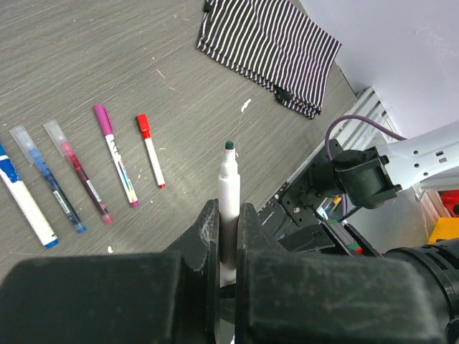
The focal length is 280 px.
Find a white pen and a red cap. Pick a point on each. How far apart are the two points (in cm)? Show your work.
White pen: pixel (228, 177), depth ≈ 11.2 cm
Red cap: pixel (142, 121), depth ≈ 38.0 cm
Difference across the image ≈ 13.8 cm
Depth difference = 38.0 - 11.2 = 26.8 cm
Total distance = sqrt(difference across the image^2 + depth difference^2) = sqrt(13.8^2 + 26.8^2) = 30.1 cm
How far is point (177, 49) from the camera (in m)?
0.43
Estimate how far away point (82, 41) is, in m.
0.37
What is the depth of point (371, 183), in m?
0.41
